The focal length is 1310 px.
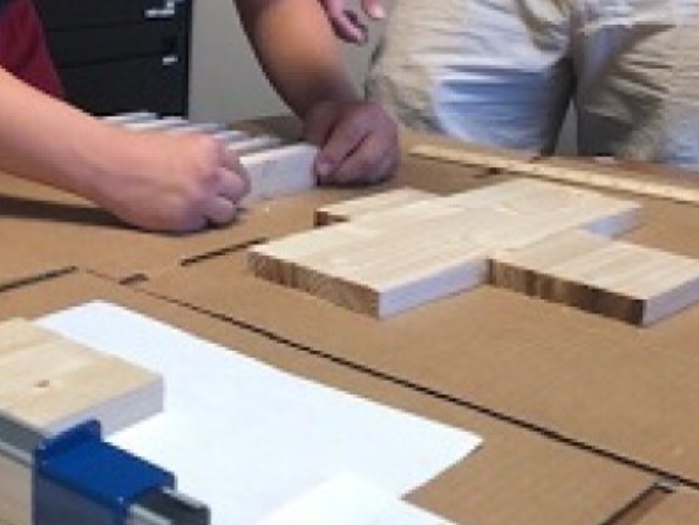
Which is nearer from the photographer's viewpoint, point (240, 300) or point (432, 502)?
point (432, 502)

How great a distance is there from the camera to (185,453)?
651 millimetres

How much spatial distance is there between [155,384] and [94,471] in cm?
24

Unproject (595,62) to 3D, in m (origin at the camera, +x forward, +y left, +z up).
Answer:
(1.60, -0.29, 0.24)

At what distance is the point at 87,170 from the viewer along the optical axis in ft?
3.34

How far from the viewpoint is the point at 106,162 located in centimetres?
102

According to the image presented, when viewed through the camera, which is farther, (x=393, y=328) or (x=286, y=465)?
(x=393, y=328)

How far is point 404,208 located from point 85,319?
0.35 meters

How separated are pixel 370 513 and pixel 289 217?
21.2 inches

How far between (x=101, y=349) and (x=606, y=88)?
3.32ft

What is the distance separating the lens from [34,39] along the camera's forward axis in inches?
55.5

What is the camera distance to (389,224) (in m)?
1.03

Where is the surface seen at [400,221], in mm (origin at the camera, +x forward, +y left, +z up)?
(1041, -39, 33)

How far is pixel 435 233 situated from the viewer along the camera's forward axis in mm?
1009

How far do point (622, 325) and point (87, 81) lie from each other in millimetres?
2180

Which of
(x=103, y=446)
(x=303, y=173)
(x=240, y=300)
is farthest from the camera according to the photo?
(x=303, y=173)

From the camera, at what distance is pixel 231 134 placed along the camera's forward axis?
1.32m

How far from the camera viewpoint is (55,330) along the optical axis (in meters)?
0.78

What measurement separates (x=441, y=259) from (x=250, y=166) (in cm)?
27

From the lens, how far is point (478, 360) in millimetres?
814

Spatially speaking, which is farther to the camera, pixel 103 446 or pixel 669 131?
pixel 669 131

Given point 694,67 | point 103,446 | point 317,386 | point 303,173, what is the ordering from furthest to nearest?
1. point 694,67
2. point 303,173
3. point 317,386
4. point 103,446

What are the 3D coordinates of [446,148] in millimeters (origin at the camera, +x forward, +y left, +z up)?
(1432, -103, 123)
